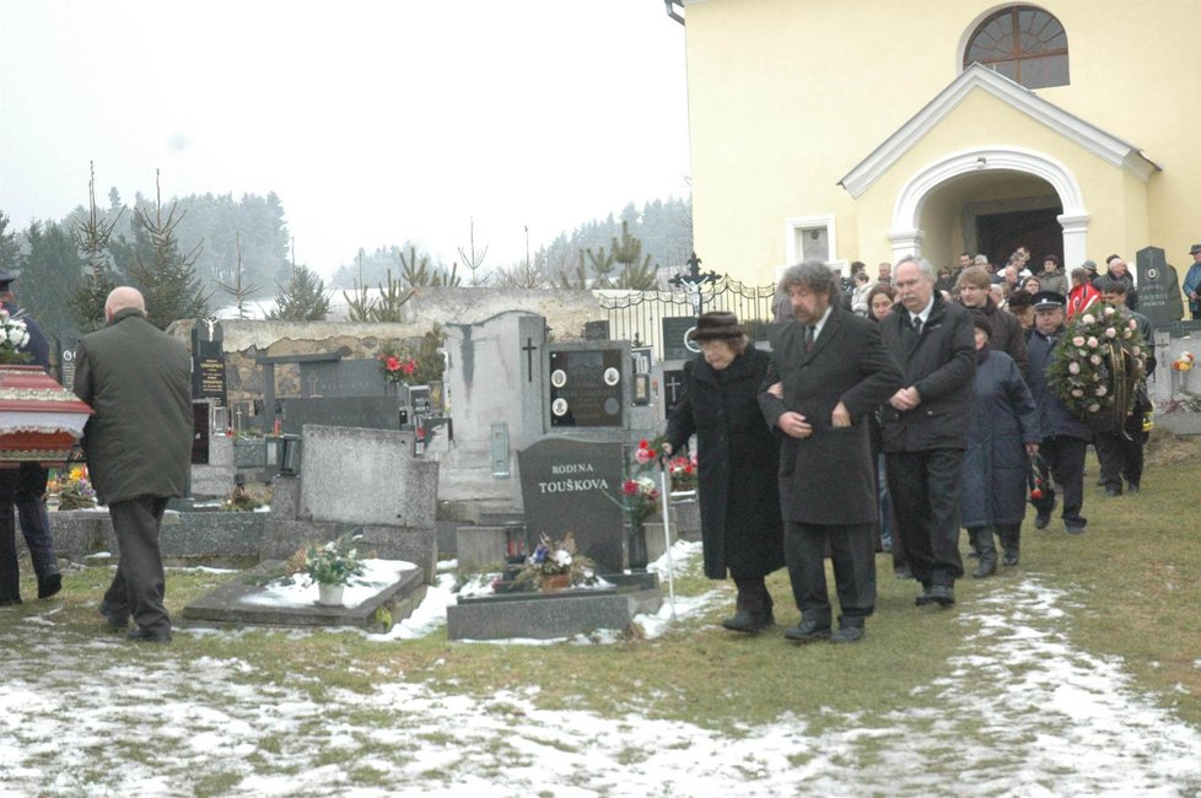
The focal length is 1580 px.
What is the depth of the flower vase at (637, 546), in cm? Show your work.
Opposite edges: (635, 523), (639, 570)
True size ≈ 31.8 cm
Apparent size = √((639 − 635)² + (570 − 523)²) = 47 px
Distance = focal length × true size / apparent size = 1580 × 31.8 / 47 = 1069.0 cm
